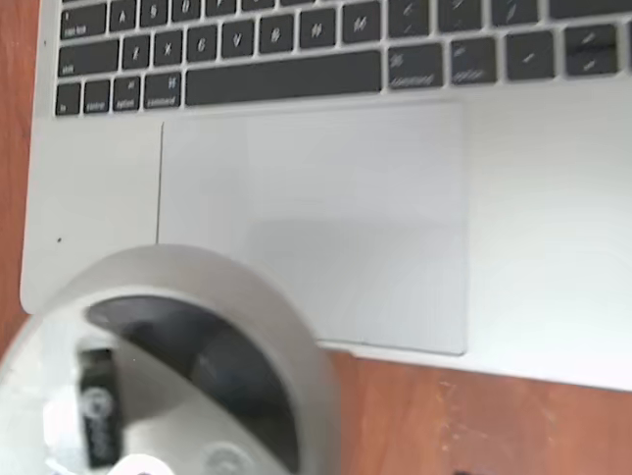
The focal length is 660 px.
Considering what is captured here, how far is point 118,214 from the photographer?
305 millimetres

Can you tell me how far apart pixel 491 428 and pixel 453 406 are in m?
0.01

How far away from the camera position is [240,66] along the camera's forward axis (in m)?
0.28

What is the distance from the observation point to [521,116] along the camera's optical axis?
0.23 meters

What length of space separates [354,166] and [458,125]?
0.138ft

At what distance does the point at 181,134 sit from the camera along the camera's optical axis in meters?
0.29

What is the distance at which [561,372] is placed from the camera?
0.760 ft

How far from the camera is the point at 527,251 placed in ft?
0.77

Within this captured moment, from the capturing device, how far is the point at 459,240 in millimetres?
244

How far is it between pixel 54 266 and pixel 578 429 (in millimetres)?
237

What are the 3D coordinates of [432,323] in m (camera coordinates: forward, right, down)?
(0.247, 0.040, 0.027)

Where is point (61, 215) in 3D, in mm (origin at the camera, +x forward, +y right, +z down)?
(320, -128, -11)

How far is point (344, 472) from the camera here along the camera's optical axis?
266mm

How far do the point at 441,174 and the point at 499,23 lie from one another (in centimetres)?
5.5

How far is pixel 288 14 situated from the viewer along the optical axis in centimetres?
27.0

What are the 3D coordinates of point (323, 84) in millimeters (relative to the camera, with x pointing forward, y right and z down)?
(264, 2, -59)

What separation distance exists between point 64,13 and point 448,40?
19.9 centimetres
